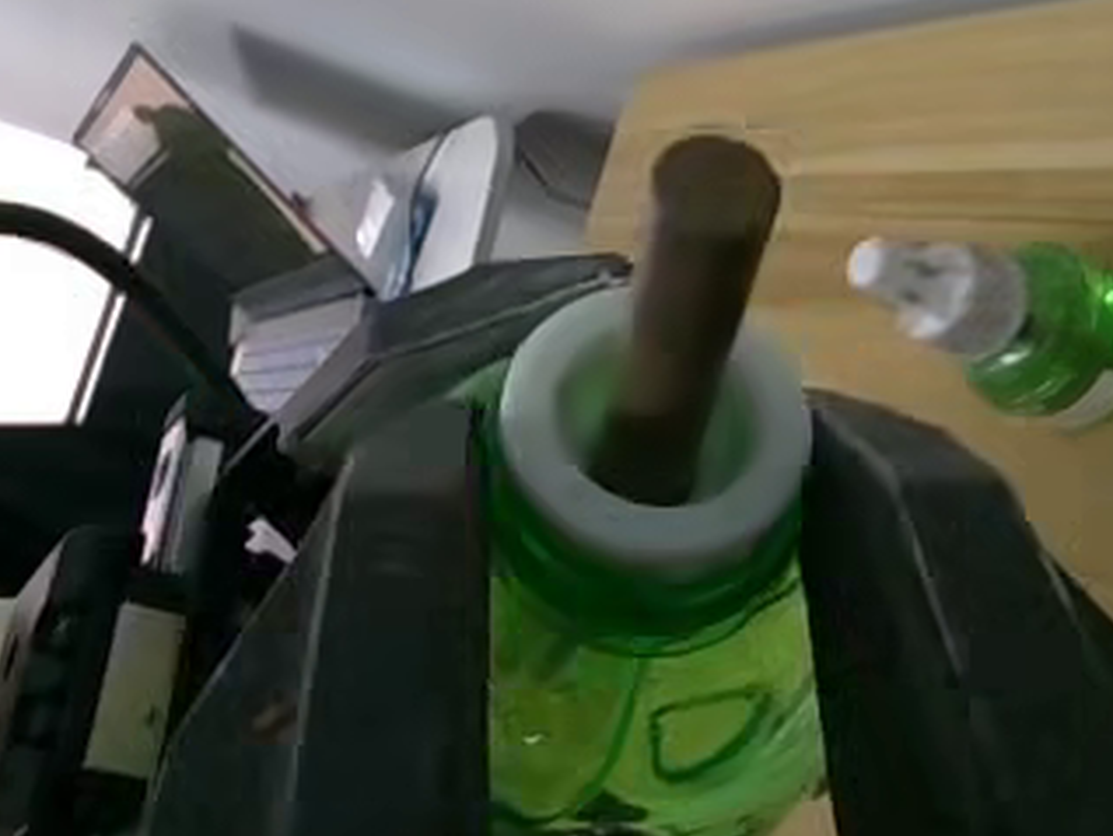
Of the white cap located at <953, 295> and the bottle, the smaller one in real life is the white cap.
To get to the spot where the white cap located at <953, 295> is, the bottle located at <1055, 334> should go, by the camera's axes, 27 millimetres left, 9 millimetres up and 7 millimetres back.
